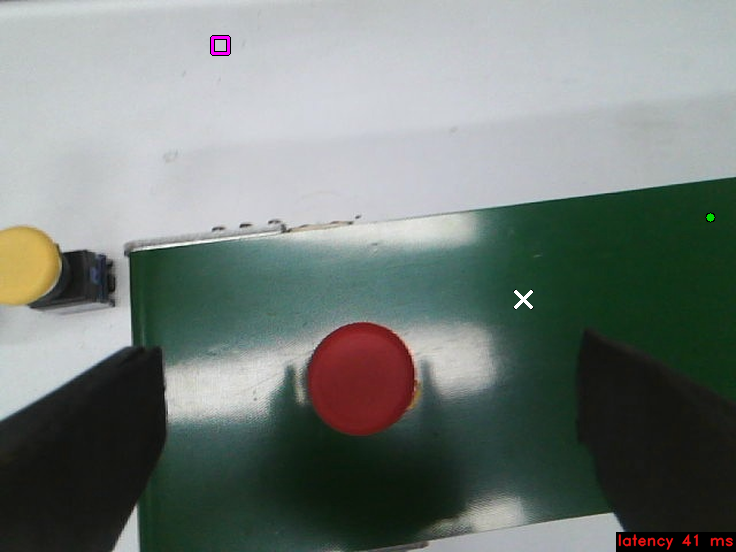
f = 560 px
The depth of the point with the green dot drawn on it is 0.28 m.
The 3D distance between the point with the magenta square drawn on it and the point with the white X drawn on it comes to 0.26 m.
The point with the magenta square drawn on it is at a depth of 0.38 m.
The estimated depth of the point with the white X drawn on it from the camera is 0.27 m.
